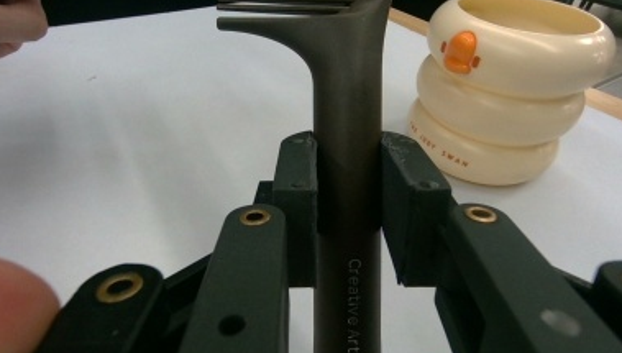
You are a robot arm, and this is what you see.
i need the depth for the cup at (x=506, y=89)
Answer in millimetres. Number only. 186
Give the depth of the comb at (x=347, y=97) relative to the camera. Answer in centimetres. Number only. 8.5
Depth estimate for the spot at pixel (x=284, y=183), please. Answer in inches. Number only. 3.0
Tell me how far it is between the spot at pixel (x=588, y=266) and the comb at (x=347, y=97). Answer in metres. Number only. 0.189
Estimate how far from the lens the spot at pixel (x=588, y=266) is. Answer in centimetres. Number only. 18.9
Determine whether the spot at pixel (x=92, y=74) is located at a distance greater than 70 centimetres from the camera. no
